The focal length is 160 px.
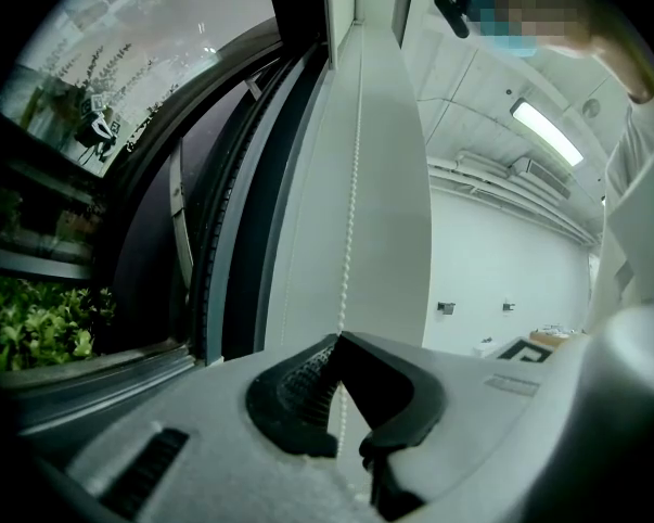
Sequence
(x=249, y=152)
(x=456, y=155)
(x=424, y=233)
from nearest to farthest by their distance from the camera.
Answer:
1. (x=249, y=152)
2. (x=424, y=233)
3. (x=456, y=155)

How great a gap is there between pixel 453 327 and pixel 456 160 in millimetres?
1759

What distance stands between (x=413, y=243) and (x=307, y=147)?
232 mm

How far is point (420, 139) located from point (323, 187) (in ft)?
0.679

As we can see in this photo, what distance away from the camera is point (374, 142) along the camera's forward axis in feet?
0.776

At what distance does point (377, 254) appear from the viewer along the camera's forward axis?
21.8cm

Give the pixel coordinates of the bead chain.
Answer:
[353, 198]

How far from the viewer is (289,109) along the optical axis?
0.727ft

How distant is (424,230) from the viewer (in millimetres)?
215

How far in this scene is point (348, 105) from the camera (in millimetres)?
250

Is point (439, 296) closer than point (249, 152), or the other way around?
point (249, 152)

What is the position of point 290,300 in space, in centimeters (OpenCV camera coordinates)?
(-5.1, 5.4, 22.2)

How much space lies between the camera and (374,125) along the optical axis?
0.789ft

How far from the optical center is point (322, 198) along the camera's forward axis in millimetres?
234

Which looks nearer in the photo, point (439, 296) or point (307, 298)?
point (307, 298)

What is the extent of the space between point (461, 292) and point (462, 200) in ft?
3.731

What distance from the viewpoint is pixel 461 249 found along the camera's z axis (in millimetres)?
1564

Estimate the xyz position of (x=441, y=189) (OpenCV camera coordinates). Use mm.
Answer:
(1327, -833, 1557)
